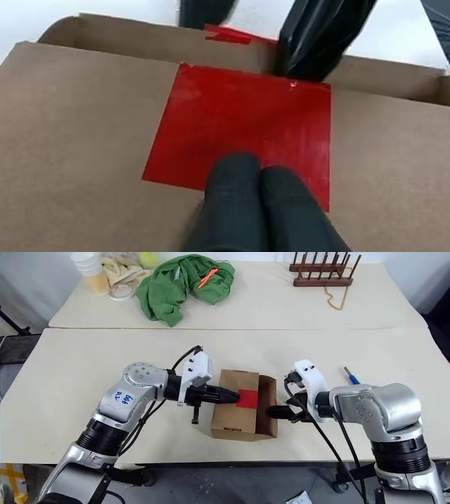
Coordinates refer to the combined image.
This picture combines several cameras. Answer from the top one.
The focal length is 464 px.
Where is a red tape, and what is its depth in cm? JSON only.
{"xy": [241, 118], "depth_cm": 12.9}
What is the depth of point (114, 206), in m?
0.11
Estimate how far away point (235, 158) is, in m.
0.11
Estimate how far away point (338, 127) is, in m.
0.13
